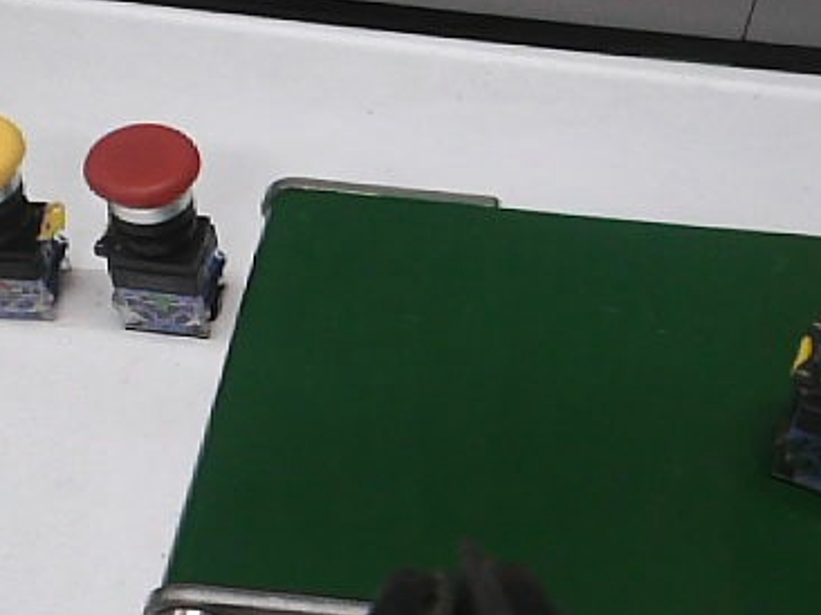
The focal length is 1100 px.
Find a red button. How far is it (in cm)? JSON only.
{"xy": [142, 167], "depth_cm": 36.8}
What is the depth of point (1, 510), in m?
0.37
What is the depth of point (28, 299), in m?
0.41
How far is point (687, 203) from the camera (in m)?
0.48
